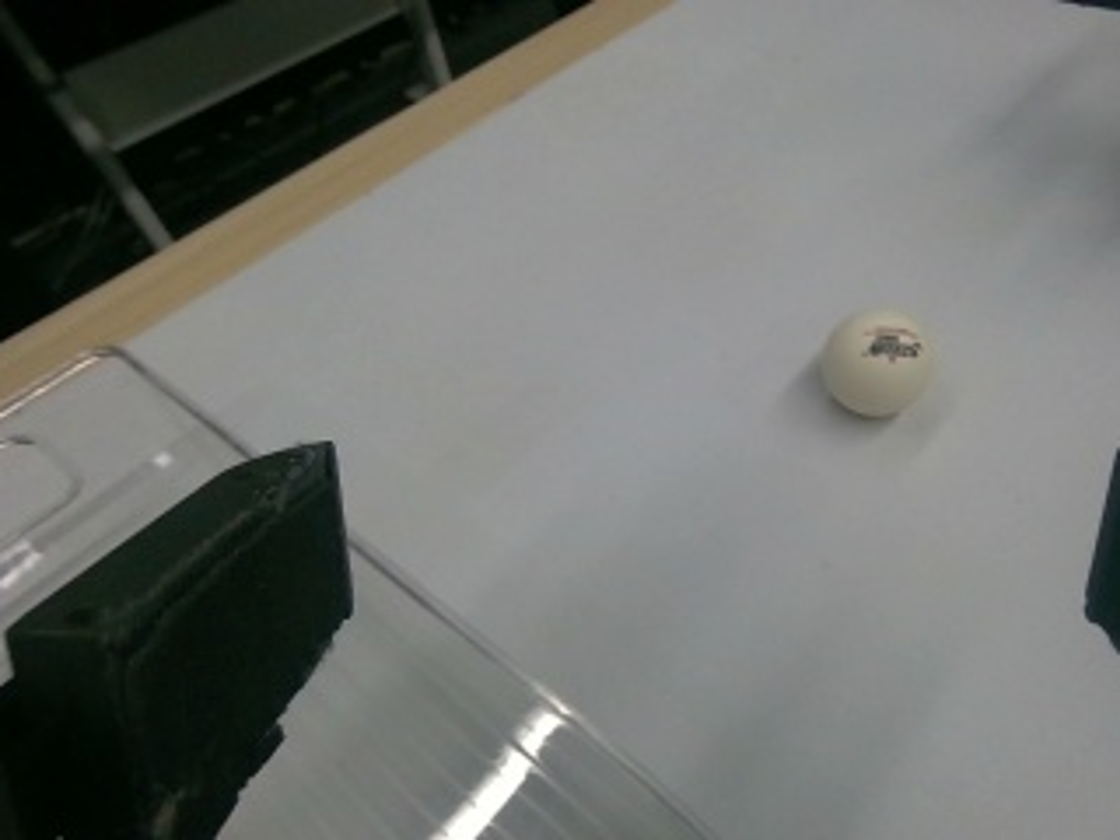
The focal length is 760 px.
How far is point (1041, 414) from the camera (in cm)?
29.2
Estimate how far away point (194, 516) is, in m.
0.07
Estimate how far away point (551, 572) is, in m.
0.27
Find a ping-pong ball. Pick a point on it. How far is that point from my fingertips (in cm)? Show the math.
Where the fingertips would meet: at (715, 470), depth ≈ 11.4 cm
Ping-pong ball: at (880, 355), depth ≈ 26.8 cm
Forward = object depth - fingertip depth = 26.8 - 11.4 = 15.4 cm
Right of the fingertips ≈ 7.1 cm
Down from the fingertips ≈ -3.0 cm
Straight-line distance = √(forward² + right² + down²) = √(15.4² + 7.1² + (-3.0)²) = 17.2 cm
